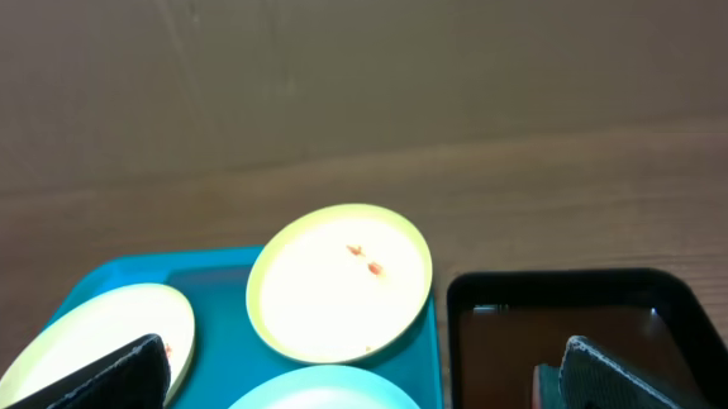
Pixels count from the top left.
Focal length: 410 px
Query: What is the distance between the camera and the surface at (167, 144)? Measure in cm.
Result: 65.9cm
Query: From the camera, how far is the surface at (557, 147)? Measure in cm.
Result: 56.3cm
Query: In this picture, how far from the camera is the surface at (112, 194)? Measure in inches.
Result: 26.8in
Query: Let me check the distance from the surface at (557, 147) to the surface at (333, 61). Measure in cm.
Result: 32.8cm
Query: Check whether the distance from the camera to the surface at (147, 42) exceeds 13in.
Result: yep
